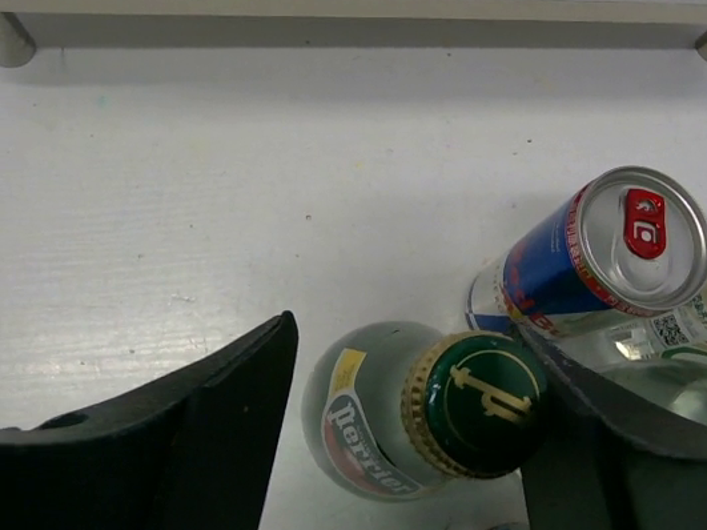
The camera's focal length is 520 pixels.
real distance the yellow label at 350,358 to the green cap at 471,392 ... 0.07 m
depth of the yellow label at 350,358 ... 0.16 m
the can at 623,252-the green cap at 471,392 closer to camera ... The green cap
